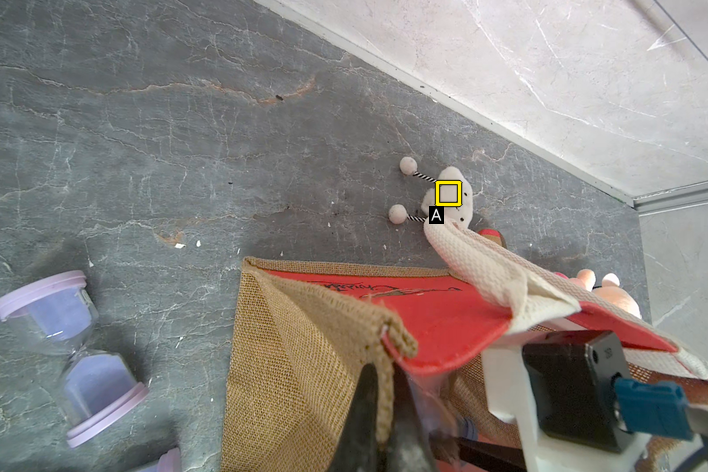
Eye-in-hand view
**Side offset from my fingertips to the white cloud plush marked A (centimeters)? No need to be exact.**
right 8 cm

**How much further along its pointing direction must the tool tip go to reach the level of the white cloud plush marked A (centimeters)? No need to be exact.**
27 cm

